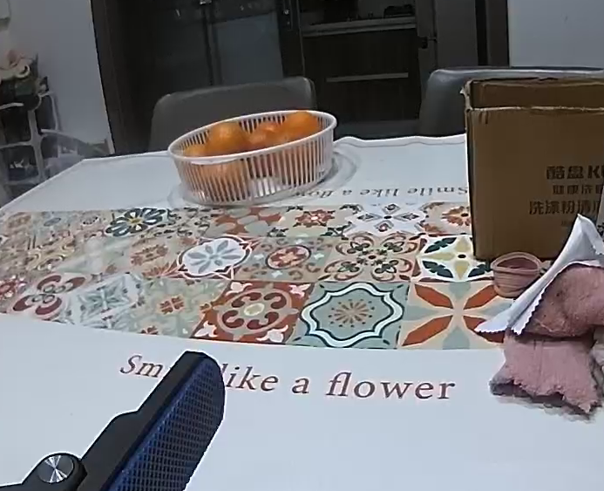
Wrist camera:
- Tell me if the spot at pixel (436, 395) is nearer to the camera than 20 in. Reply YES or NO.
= YES.
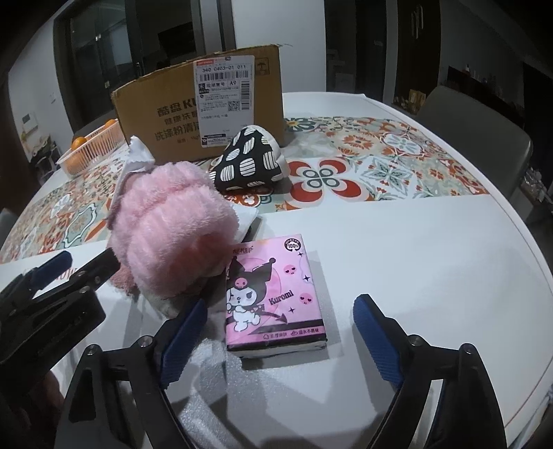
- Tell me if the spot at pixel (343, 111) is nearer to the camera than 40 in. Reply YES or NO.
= YES.
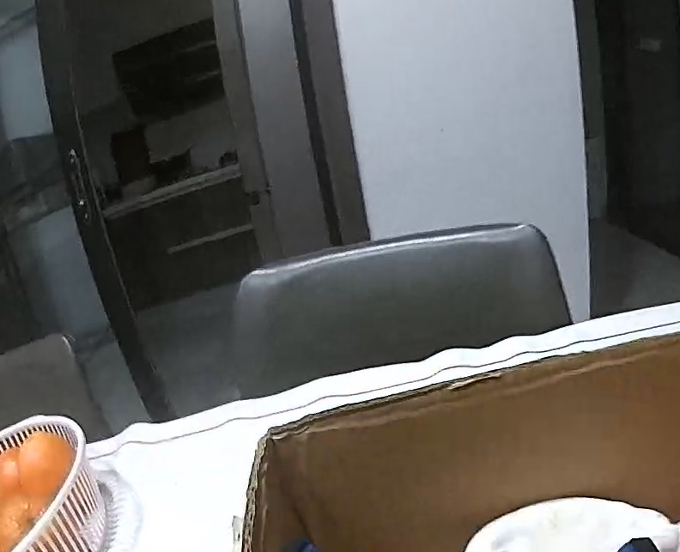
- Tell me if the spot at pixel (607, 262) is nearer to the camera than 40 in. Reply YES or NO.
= NO.
